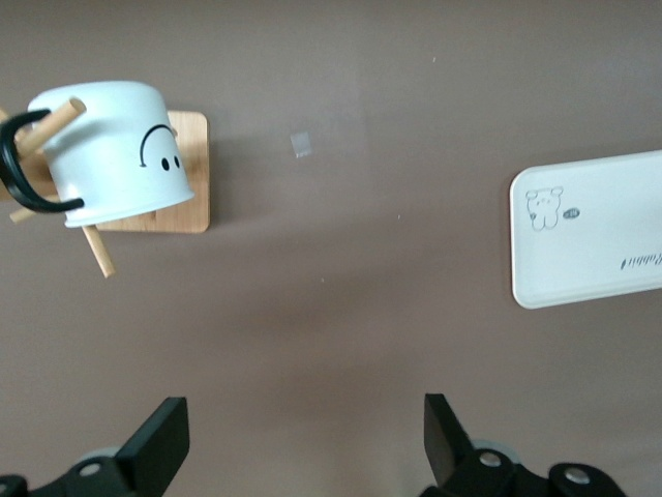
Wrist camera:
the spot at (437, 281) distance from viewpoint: 617 mm
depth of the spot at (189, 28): 513 mm
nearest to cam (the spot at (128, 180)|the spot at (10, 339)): The spot at (128, 180)
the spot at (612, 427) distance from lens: 707 mm
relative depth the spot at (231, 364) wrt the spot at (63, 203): 349 mm
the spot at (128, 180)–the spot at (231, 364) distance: 403 mm
